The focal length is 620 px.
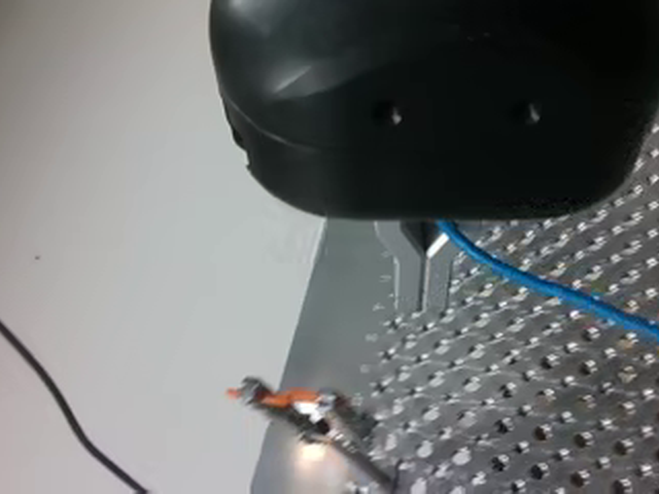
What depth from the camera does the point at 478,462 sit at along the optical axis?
324 millimetres

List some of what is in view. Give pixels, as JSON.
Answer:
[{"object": "thin blue cable", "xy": [602, 309]}]

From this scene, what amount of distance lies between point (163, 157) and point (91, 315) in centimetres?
13.6

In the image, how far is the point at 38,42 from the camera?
24.54 inches

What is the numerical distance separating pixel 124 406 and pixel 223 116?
0.775 feet

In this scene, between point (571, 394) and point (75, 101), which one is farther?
point (75, 101)

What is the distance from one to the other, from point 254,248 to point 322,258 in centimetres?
5.3

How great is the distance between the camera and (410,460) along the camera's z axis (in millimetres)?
333

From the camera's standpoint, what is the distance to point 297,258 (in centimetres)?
42.3

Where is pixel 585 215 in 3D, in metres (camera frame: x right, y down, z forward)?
(0.159, -0.020, 0.380)

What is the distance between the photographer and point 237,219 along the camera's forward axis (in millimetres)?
452

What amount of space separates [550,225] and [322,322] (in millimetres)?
155

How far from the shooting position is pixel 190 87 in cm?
54.0

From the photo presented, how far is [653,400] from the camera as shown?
1.039 ft

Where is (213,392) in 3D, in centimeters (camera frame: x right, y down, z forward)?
(-7.2, 9.0, 39.2)

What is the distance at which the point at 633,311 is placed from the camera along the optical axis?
1.119ft

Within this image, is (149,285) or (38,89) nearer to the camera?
(149,285)

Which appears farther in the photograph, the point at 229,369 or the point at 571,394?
the point at 229,369
